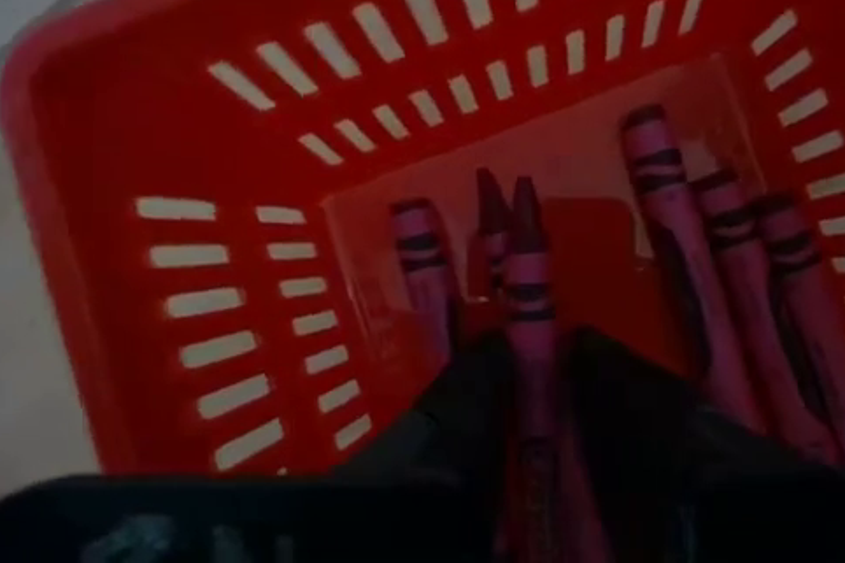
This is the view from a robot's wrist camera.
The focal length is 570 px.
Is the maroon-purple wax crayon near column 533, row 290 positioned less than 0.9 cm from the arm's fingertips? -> No.
